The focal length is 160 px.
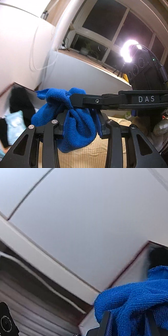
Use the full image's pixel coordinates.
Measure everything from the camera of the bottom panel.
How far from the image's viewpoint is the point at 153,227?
1.299ft

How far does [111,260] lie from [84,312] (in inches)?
6.58

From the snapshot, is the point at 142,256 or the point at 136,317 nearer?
the point at 136,317

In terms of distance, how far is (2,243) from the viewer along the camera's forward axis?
1.166 ft

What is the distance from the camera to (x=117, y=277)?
397 mm

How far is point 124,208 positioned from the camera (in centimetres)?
37.0

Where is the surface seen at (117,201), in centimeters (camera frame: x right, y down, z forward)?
(7.3, -12.0, 36.2)

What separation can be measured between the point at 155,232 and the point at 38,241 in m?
0.302

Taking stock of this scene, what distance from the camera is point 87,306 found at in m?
0.418

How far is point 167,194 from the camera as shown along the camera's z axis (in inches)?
14.70

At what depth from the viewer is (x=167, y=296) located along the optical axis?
0.095 metres

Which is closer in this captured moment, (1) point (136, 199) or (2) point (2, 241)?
(2) point (2, 241)

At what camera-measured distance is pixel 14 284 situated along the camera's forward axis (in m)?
0.499

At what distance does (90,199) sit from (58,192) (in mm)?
73

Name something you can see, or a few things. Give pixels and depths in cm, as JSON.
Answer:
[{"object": "blue cloth", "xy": [153, 302], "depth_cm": 9.7}, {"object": "white cabinet", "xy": [75, 199], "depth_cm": 34.5}]

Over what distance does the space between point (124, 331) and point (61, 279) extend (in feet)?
0.988

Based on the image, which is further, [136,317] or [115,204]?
[115,204]

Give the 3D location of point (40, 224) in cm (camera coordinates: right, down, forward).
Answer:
(-9.8, -6.3, 34.7)
